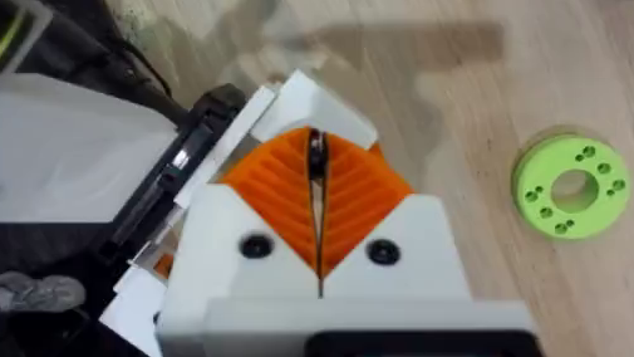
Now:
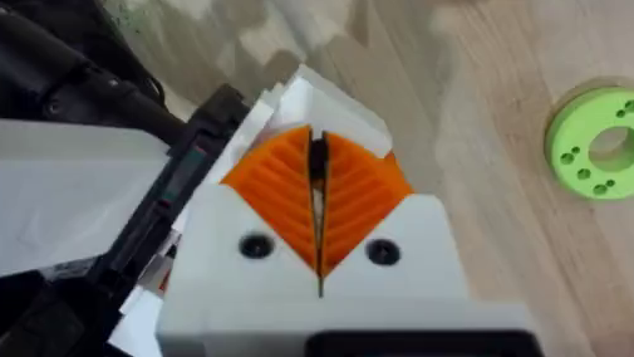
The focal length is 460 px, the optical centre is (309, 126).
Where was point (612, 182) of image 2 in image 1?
[571, 223]
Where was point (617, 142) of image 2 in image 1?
[576, 185]
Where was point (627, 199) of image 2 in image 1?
[585, 240]
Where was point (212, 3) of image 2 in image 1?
[216, 29]
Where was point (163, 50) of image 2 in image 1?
[167, 68]
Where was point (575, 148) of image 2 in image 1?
[539, 188]
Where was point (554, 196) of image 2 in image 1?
[519, 234]
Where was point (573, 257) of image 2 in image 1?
[535, 295]
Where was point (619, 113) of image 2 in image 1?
[578, 157]
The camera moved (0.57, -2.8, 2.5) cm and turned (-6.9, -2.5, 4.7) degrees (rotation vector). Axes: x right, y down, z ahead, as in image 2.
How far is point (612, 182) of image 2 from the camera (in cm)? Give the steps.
Same point in image 1: (571, 223)
Lens distortion: small
Without the rotation = (571, 223) rotated by (6.9, 2.5, -4.7) degrees = (599, 145)
Disparity in y = 145 - 182 = -37 px
Pixels from centre = 145 - 126 = 19 px
Depth = (focal length * move down - pixels from centre * move ahead) / disparity = (460 * (-2.8) - 19 * 2.5) / (-37) = (-1288 - 47.5) / (-37) = -1335.5 / (-37) = 36.1 cm
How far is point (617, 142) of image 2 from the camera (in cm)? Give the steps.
Same point in image 1: (576, 185)
Lens distortion: small
Without the rotation = (576, 185) rotated by (6.9, 2.5, -4.7) degrees = (604, 107)
Disparity in y = 107 - 142 = -35 px
Pixels from centre = 107 - 126 = -19 px
Depth = (focal length * move down - pixels from centre * move ahead) / disparity = (460 * (-2.8) - (-19) * 2.5) / (-35) = (-1288 - (-47.5)) / (-35) = -1240.5 / (-35) = 35.4 cm
